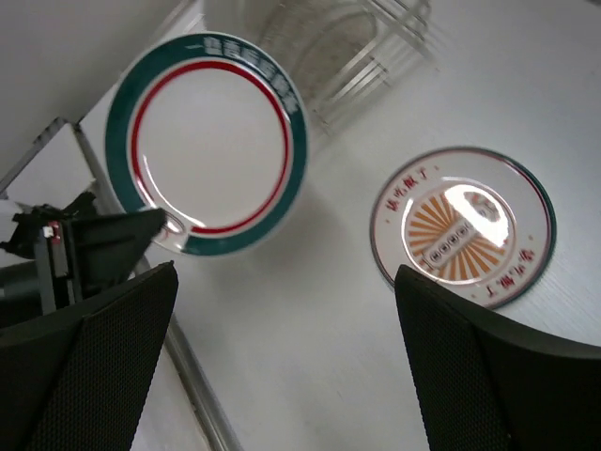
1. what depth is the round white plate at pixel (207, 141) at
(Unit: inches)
13.6 inches
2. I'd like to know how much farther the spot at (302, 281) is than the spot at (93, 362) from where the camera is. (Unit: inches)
16.5 inches
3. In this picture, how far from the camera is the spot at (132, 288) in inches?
4.4 inches
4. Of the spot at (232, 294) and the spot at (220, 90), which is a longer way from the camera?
The spot at (232, 294)
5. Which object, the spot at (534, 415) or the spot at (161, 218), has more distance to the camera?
The spot at (161, 218)
